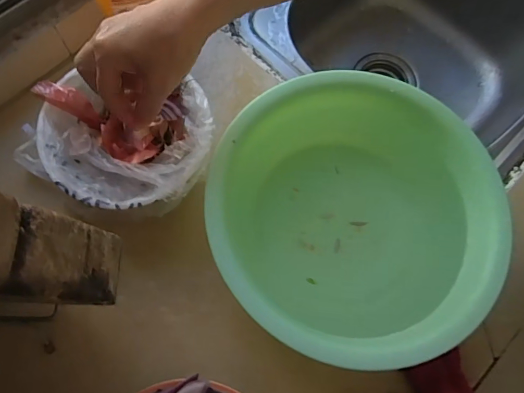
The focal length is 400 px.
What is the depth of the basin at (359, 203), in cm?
40.7
